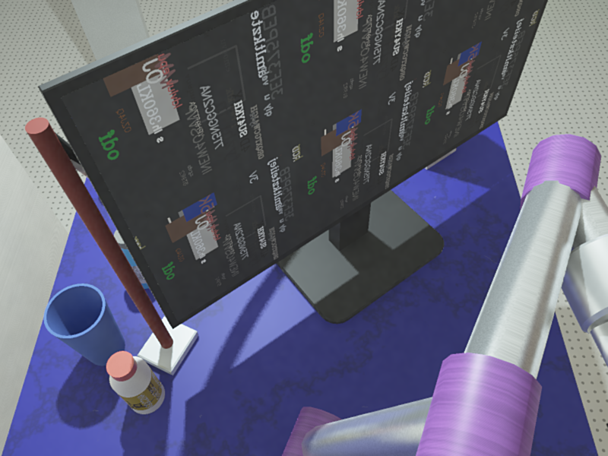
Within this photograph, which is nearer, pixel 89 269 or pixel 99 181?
pixel 99 181

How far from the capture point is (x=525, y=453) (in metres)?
0.266

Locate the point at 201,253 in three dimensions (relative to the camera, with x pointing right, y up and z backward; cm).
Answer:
(-10.6, -2.6, -56.0)

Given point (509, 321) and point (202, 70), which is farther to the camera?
point (202, 70)

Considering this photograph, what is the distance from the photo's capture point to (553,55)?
2467 millimetres

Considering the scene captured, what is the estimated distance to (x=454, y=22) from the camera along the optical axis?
0.565 metres

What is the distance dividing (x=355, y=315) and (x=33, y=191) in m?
0.868

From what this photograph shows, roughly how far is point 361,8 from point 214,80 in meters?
0.148

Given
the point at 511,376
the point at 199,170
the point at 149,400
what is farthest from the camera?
the point at 149,400

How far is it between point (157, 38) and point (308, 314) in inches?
18.08

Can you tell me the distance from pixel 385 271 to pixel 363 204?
0.368 feet

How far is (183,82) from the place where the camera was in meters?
0.402

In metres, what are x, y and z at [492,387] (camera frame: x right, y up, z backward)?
(0.096, -0.082, -0.275)

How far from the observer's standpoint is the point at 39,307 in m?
1.241

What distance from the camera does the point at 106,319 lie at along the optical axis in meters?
0.638

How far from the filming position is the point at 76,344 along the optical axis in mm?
631

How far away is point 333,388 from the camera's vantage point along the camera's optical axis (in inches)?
26.72
